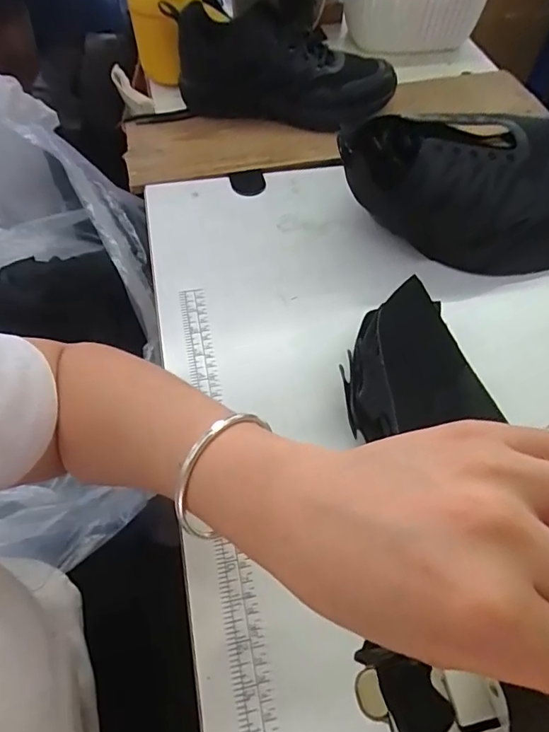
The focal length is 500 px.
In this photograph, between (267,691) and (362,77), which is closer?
(267,691)

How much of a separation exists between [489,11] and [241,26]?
178.1 centimetres

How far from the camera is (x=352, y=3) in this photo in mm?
750

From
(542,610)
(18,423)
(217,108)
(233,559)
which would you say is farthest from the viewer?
(217,108)

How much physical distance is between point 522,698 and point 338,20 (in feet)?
3.092

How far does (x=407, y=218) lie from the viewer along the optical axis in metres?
0.482

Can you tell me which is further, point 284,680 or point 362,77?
point 362,77

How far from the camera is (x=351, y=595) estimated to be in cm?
16.8

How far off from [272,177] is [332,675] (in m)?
0.491

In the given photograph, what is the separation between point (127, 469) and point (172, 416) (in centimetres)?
4.7

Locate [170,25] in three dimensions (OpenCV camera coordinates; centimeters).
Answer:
(-14.4, -47.0, 68.2)

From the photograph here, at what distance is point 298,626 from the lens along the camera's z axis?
0.343 metres

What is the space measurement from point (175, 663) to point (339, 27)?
938 mm

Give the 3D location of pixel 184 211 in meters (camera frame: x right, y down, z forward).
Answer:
(-0.100, -0.171, 0.554)

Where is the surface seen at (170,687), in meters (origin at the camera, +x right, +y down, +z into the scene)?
(-0.100, 0.311, 0.496)

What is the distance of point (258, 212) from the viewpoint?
554 millimetres

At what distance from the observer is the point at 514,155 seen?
0.460 meters

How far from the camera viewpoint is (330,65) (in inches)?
23.45

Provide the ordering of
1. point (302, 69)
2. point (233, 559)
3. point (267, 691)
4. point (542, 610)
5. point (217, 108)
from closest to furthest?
point (542, 610)
point (267, 691)
point (233, 559)
point (302, 69)
point (217, 108)

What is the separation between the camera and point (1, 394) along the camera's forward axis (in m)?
0.264

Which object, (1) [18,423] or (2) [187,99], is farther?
(2) [187,99]

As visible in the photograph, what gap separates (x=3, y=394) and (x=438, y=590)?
230mm

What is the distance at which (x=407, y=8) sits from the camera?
0.704m
